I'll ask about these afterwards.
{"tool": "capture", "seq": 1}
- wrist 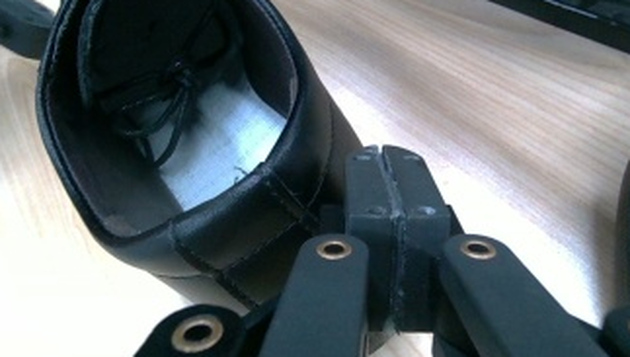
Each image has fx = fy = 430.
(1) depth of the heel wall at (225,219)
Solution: 8.7 centimeters, roughly.
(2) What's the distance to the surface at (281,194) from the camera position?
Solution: Approximately 9.1 centimeters.
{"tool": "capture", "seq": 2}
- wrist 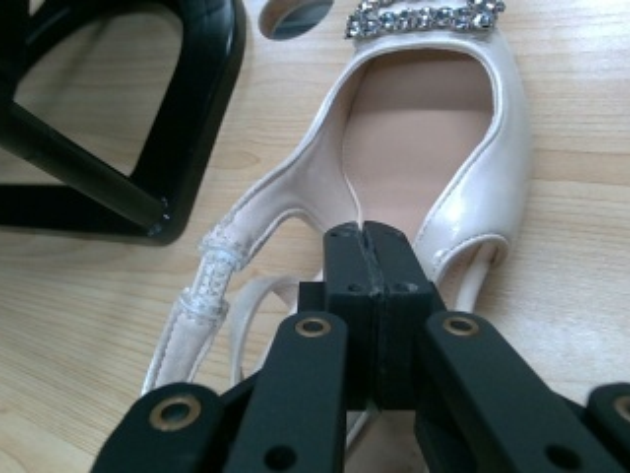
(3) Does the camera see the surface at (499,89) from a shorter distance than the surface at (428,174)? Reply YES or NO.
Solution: YES
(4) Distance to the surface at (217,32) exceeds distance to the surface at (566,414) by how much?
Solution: It's 20.8 centimeters farther away.
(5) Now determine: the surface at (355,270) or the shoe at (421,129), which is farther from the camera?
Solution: The shoe at (421,129) is further.
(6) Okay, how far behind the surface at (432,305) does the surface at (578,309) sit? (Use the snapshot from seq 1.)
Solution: The surface at (578,309) is 6.0 centimeters farther back.
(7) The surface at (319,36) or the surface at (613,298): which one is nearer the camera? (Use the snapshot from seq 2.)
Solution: The surface at (613,298), it seems.
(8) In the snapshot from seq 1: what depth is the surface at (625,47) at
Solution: That's 17.0 centimeters.
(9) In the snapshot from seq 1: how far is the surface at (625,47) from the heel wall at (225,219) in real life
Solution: Just about 18.5 centimeters.
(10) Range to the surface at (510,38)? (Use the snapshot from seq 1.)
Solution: Estimated at 19.5 centimeters.
